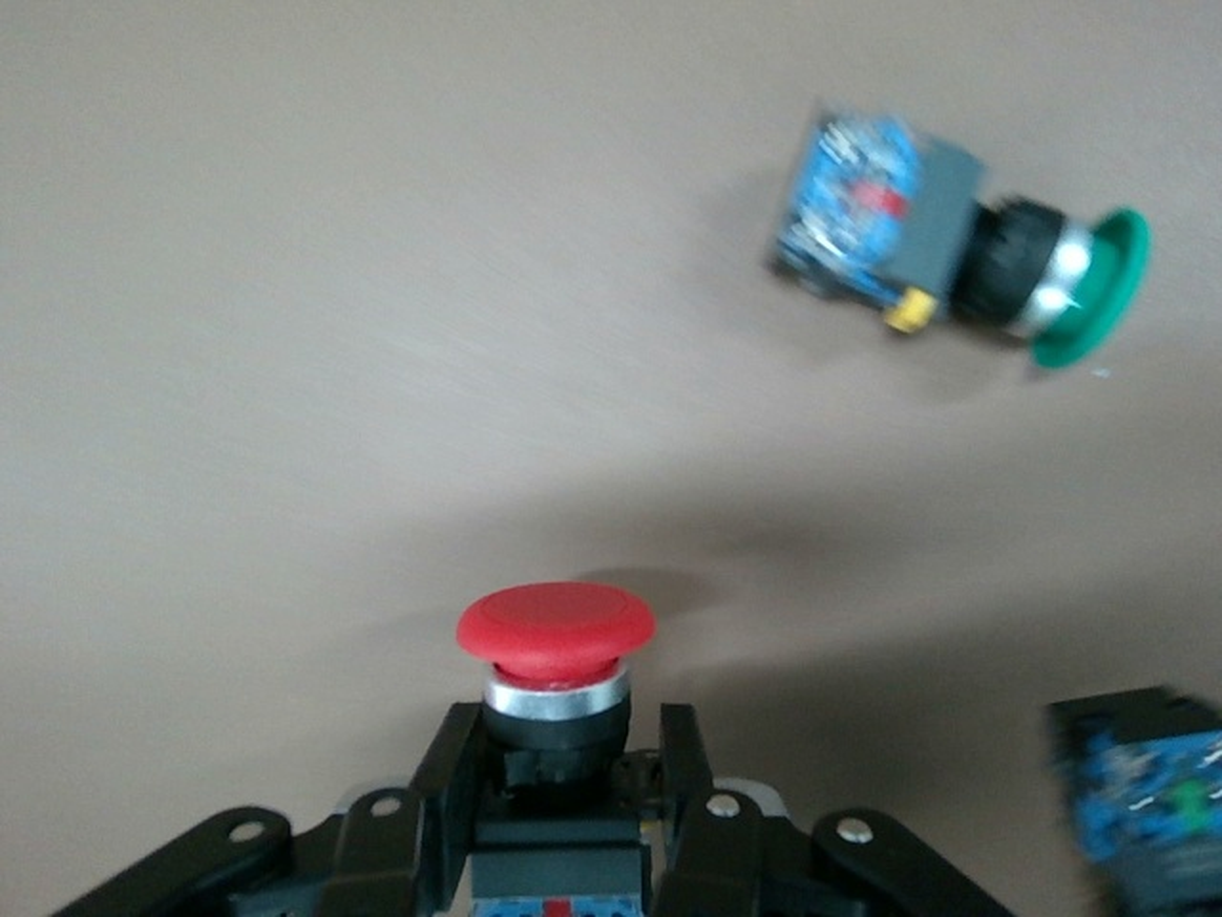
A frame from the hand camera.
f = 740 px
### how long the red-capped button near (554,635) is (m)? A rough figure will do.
0.04 meters

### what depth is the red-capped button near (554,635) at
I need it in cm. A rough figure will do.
13 centimeters

